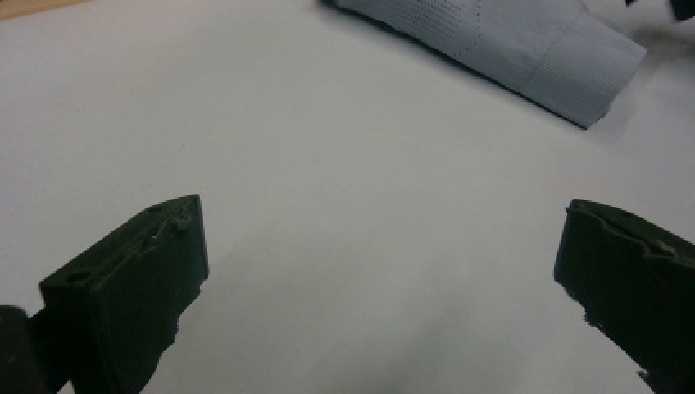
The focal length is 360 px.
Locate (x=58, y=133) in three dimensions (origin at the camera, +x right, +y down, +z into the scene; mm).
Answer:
(-174, -38, 212)

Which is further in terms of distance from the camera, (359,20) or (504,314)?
(359,20)

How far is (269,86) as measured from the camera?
0.260 meters

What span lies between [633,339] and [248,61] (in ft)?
0.929

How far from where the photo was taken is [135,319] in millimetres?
63

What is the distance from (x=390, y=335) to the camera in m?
0.150

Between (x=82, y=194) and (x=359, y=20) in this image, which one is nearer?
(x=82, y=194)

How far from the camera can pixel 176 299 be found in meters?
0.075

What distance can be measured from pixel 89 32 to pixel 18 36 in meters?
0.048

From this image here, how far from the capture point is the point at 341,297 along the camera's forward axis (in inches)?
6.30

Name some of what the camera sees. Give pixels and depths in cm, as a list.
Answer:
- garment (517,41): 25.9 cm

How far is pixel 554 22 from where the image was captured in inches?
10.08

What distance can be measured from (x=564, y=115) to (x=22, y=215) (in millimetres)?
336

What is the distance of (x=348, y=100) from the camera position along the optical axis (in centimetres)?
25.5

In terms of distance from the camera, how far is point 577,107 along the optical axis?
0.814 feet

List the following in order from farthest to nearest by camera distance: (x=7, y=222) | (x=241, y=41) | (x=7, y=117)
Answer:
(x=241, y=41) > (x=7, y=117) > (x=7, y=222)

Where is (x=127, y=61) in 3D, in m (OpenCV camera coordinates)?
(-0.167, -0.103, 0.267)

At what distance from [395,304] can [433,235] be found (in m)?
0.045
